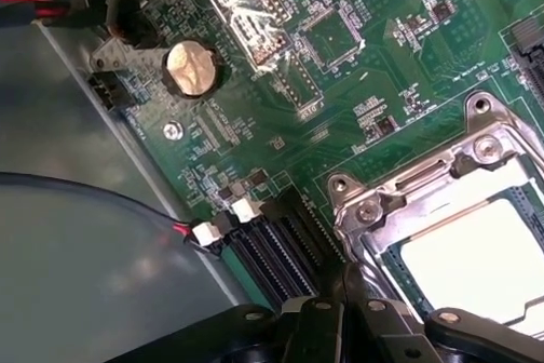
The cpu vs the round coin battery: smaller in real life is the round coin battery.
To reach the cpu, the motherboard at pixel 318,93 would have to move horizontally in the image, toward the right.
Considering only the image's vertical axis, the way the cpu lies from the motherboard at pixel 318,93 is down.
To get the processor socket at pixel 480,150 to the position of the round coin battery at pixel 191,67, move it in camera terms 9.9 cm left, 3.1 cm up and 1.9 cm forward.
